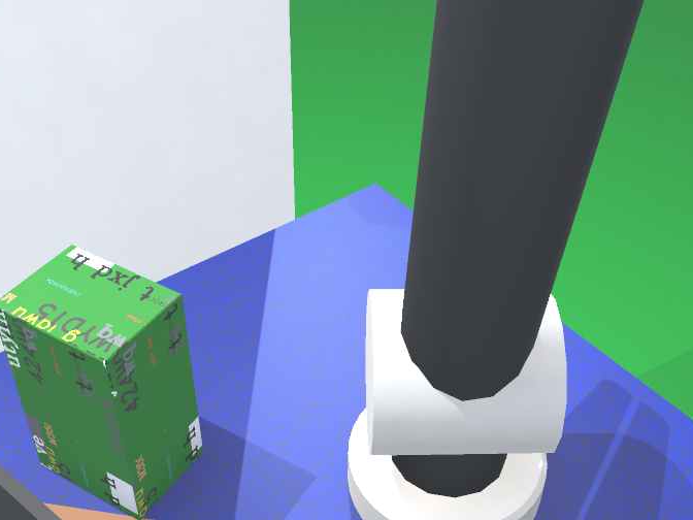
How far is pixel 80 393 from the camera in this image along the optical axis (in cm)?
58.1

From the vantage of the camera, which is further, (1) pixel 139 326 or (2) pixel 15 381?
(2) pixel 15 381

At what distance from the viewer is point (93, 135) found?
2.965 ft

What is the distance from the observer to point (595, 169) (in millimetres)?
2513

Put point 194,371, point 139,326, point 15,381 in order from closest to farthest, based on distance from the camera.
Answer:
1. point 139,326
2. point 15,381
3. point 194,371

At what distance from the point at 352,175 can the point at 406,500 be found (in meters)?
1.894

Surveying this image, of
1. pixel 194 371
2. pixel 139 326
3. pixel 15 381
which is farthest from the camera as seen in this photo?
pixel 194 371

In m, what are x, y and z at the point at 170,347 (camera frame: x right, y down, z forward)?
(-0.111, 0.055, 0.598)

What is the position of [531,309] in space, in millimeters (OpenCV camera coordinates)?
(97, 26, 489)

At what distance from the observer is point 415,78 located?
9.400 feet

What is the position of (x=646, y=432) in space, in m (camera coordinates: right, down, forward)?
(0.227, 0.131, 0.706)

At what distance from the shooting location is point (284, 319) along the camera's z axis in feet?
2.610

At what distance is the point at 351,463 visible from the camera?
0.643 metres

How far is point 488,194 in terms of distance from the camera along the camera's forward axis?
411mm

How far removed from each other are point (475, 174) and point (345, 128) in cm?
226.7

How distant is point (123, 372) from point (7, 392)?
21.4cm

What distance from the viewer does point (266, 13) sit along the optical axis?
95.5cm

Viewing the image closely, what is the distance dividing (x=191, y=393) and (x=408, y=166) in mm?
1917

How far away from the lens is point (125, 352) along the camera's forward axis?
557mm

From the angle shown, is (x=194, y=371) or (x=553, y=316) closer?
(x=553, y=316)

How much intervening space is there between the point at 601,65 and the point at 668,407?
44.0 cm

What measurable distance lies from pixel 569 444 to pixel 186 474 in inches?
11.09
